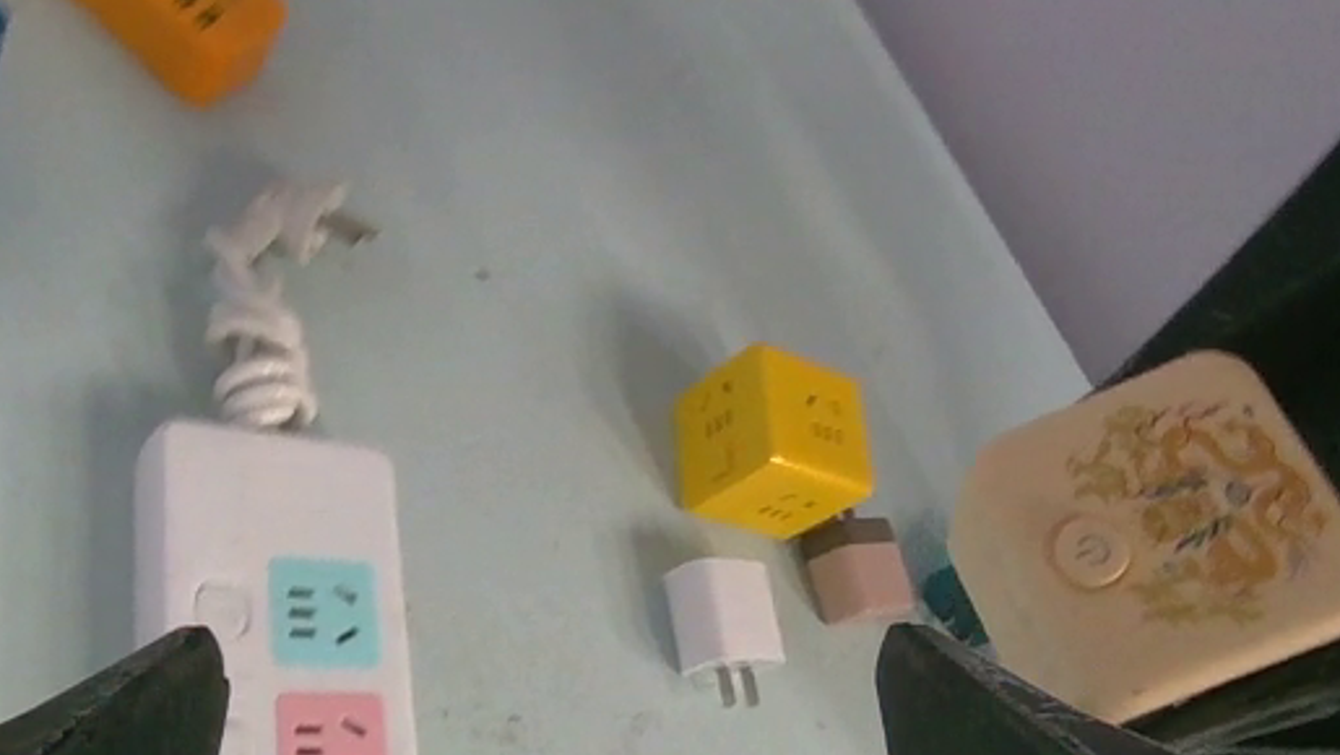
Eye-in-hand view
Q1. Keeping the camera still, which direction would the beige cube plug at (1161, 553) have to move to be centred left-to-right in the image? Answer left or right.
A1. Left.

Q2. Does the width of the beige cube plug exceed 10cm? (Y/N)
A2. N.

